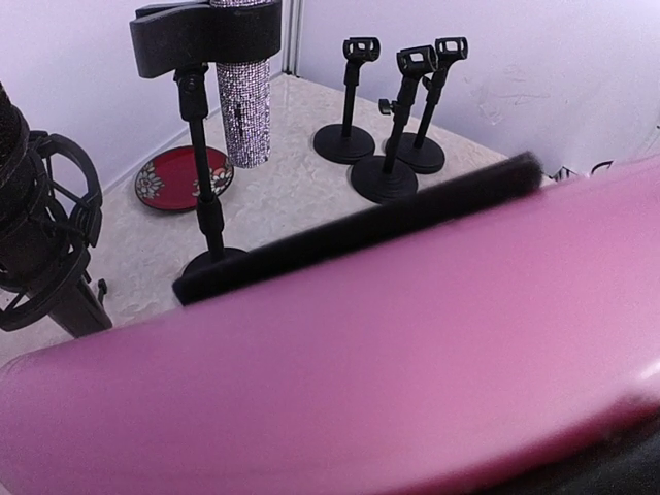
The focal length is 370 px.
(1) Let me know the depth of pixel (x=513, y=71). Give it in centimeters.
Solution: 64.9 cm
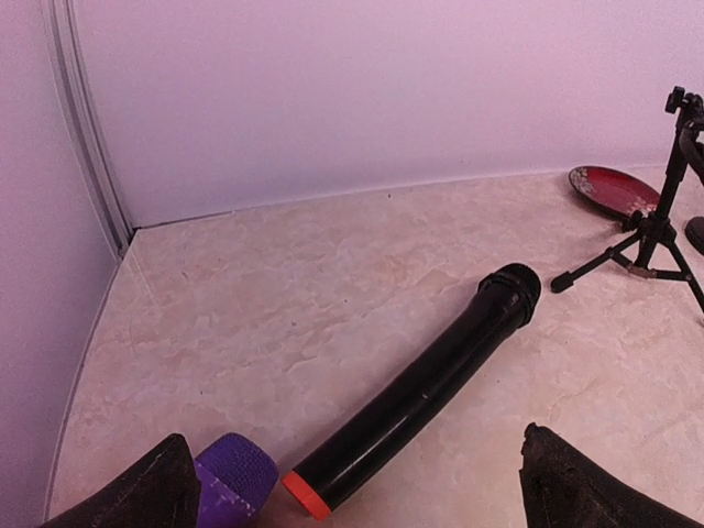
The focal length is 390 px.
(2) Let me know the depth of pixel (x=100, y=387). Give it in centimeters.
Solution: 26.3 cm
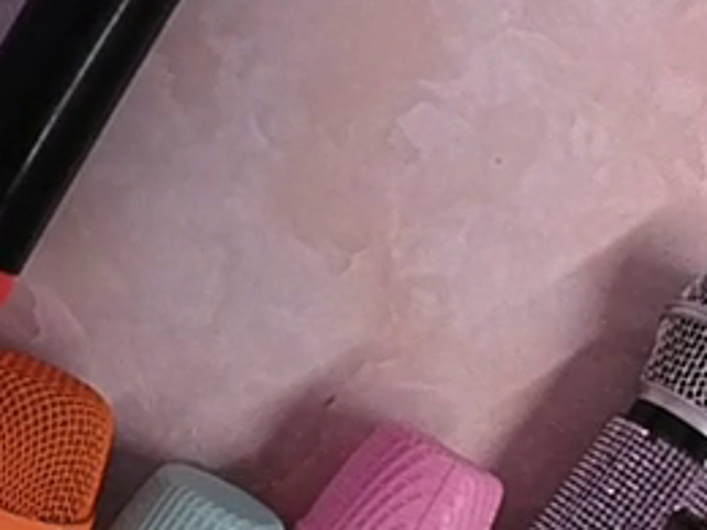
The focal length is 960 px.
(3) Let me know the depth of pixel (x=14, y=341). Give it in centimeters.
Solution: 25.0 cm
